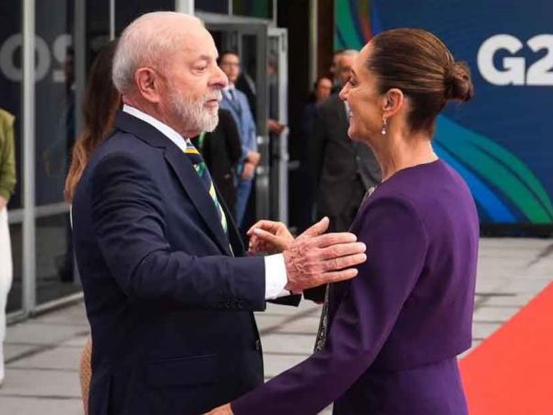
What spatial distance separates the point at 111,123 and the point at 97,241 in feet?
10.7

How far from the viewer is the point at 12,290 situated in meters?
16.1

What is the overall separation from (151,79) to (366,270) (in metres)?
0.78

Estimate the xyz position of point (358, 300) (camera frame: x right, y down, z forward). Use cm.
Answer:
(16, 18, 440)

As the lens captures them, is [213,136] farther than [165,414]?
Yes

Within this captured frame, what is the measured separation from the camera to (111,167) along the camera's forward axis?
15.3ft

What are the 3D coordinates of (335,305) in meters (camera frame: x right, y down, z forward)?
(0.12, 0.20, 4.63)

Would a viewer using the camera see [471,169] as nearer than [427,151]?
No

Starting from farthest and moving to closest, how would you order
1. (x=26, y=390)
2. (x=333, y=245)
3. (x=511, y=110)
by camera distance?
1. (x=511, y=110)
2. (x=26, y=390)
3. (x=333, y=245)

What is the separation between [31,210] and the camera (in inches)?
644

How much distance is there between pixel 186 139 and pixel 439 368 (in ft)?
2.88

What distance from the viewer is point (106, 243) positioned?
4562 millimetres

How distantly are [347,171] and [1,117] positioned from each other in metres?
4.52

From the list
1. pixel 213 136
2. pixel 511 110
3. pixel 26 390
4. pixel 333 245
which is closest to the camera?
pixel 333 245

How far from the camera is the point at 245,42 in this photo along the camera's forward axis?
883 inches

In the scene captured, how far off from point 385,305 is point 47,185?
41.6 feet

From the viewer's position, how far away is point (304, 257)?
4.53 metres

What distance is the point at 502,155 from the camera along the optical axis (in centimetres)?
2720

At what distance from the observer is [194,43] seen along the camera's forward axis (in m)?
4.87

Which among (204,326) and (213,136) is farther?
(213,136)

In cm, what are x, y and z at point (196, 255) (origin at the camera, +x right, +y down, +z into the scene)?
(-17, 10, 473)

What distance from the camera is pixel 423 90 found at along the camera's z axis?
461 cm

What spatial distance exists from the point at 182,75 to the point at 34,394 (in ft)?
24.7
